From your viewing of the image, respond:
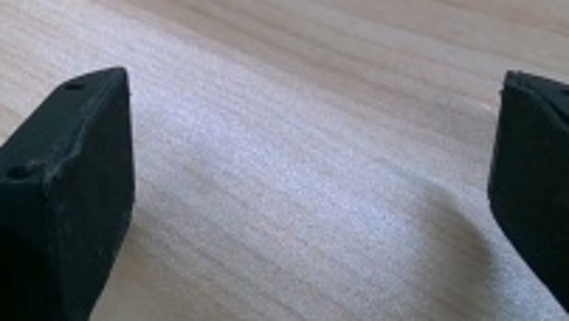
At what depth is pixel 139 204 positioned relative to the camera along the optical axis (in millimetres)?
113

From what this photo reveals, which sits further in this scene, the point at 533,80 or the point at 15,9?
the point at 15,9

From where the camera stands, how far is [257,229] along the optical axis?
0.11m

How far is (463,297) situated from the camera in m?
0.11

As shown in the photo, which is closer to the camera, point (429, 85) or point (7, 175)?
point (7, 175)

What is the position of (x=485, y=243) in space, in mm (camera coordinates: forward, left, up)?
(114, -36, -15)

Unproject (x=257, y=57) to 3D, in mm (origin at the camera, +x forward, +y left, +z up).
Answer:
(128, 6, 22)

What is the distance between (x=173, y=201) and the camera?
0.11 meters

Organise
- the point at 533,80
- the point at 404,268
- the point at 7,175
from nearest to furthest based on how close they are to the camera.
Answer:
the point at 7,175
the point at 533,80
the point at 404,268

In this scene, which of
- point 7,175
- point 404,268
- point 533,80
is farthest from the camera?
point 404,268

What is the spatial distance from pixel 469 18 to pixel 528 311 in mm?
63

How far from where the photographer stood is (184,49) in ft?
0.42

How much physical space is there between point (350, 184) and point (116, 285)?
1.80 inches

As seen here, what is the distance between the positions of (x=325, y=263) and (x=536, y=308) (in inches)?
1.45

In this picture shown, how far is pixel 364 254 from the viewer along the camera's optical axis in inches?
4.40

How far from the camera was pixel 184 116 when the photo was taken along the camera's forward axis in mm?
121

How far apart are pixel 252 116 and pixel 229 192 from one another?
1.7 centimetres

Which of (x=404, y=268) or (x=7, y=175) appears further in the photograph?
(x=404, y=268)

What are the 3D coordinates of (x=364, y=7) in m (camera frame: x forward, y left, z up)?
(0.135, -0.018, 0.034)

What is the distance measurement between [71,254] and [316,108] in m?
0.07

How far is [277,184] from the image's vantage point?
0.12m

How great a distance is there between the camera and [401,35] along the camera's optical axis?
133 mm

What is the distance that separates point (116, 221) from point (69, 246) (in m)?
0.02
